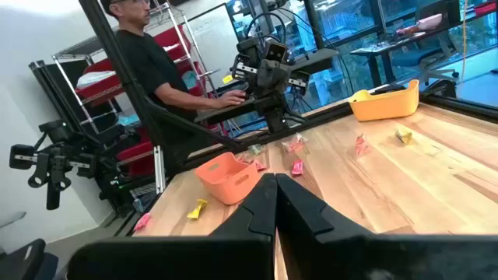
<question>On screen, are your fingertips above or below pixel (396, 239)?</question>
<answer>Above</answer>
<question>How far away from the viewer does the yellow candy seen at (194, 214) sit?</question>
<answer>About 0.506 meters</answer>
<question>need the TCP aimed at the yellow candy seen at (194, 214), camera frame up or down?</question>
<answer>Down</answer>
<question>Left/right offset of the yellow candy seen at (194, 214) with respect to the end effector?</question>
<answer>Left 0.130 meters</answer>
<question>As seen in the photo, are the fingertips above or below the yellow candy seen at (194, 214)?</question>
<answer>Above</answer>
